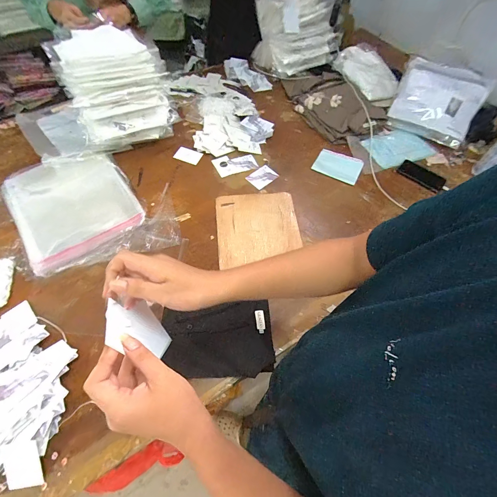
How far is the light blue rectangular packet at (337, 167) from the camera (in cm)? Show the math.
Opposite edges: (316, 157), (360, 174)
Actual size ≈ 16.7 cm
Apparent size = √((360 - 316)² + (174 - 157)²) = 47 px
Focal length ≈ 270 px
Depth = focal length · actual size / apparent size = 270 · 16.7 / 47 = 95.9 cm
